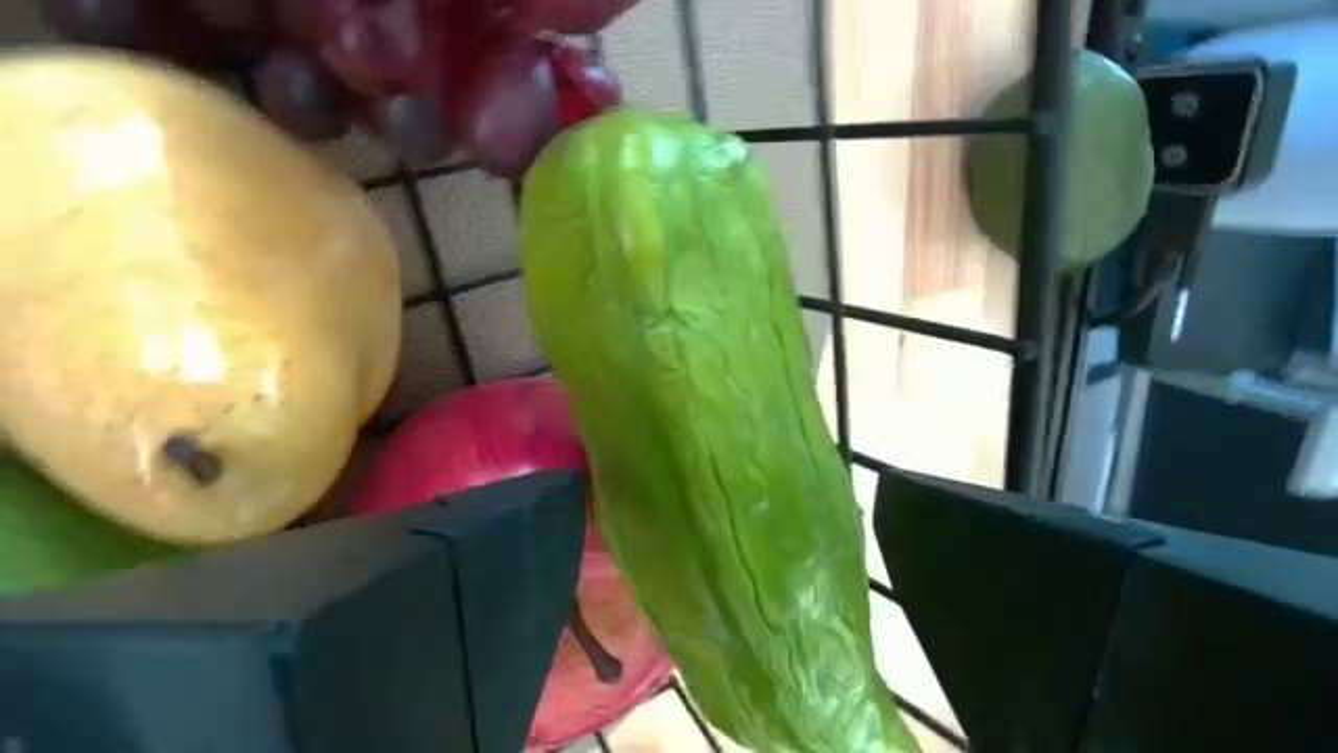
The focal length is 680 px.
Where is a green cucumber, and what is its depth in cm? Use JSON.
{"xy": [690, 398], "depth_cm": 8.2}
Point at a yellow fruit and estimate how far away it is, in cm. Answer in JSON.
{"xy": [178, 293], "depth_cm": 8.3}
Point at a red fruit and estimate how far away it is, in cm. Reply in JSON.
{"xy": [486, 436], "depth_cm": 13.1}
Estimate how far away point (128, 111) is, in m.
0.094
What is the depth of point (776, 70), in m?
0.204
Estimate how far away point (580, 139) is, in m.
0.084
